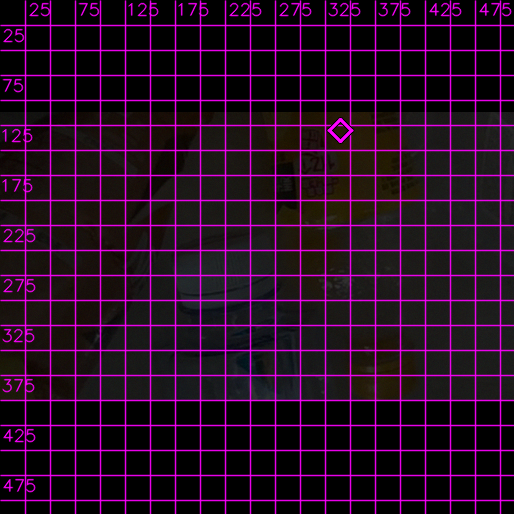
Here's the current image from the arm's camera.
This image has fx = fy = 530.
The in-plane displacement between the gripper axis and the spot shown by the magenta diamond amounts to 0.7 inches to the right and 0.1 inches up.
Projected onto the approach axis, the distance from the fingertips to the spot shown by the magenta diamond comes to 4.8 inches.
